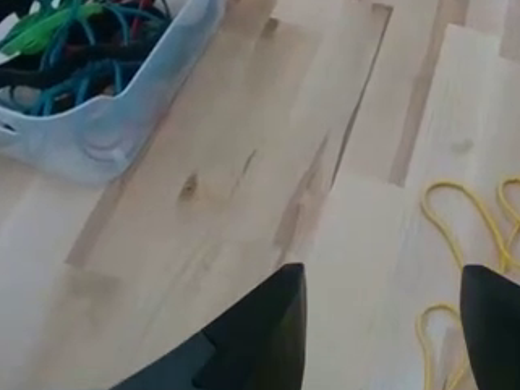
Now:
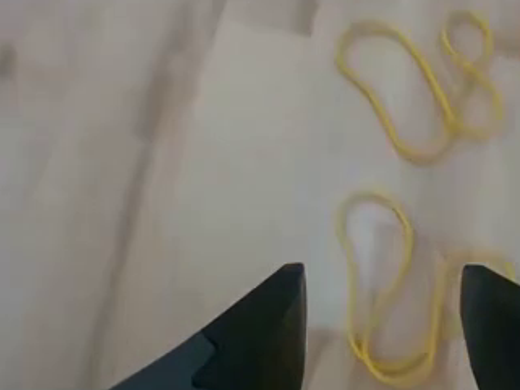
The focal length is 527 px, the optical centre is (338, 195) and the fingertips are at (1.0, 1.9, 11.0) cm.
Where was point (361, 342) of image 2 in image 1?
out of view
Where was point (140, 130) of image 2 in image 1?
[278, 241]
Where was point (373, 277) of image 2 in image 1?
[443, 368]
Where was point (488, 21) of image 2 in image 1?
out of view
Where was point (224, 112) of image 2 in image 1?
[338, 235]
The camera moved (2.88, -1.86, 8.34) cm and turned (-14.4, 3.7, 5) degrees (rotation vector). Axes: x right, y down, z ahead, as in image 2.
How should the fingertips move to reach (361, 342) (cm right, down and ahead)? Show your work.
Same point in image 1: out of view, so can't triangulate
Depth ≈ 21.3 cm
Right of the camera = (x − centre x) × depth ÷ focal length = (361 − 338) × 21.3 ÷ 527 = 0.9 cm
Down from the camera = (y − centre y) × depth ÷ focal length = (342 − 195) × 21.3 ÷ 527 = 5.9 cm
Offset = (right, down, depth) − fingertips = (0.9, 5.9, 21.3) − (1.0, 1.9, 11.0) = (-0.1, 4.0, 10.3) cm
Is that point where the fingertips would close? no
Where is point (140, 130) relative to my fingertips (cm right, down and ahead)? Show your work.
Same point in image 1: (278, 241)
Lens distortion: small
Without the rotation = (278, 241) rotated by (14.4, -3.7, -5) degrees = (241, 114)
Shift in x = 241 − 140 = 101 px
Pixels from centre = 241 − 338 = -97 px
Depth = (focal length × move right − pixels from centre × move ahead) ÷ shift = (527 × 2.88 − (-97) × 8.34) ÷ 101 = (1517.76 − (-808.98)) ÷ 101 = 2326.74 ÷ 101 = 23.0 cm
Right of the camera = (x − centre x) × depth ÷ focal length = (140 − 338) × 23.0 ÷ 527 = -8.6 cm
Down from the camera = (y − centre y) × depth ÷ focal length = (130 − 195) × 23.0 ÷ 527 = -2.8 cm
Offset = (right, down, depth) − fingertips = (-8.6, -2.8, 23.0) − (1.0, 1.9, 11.0) = (-9.6, -4.7, 12.0) cm
Is that point where the fingertips would close? no
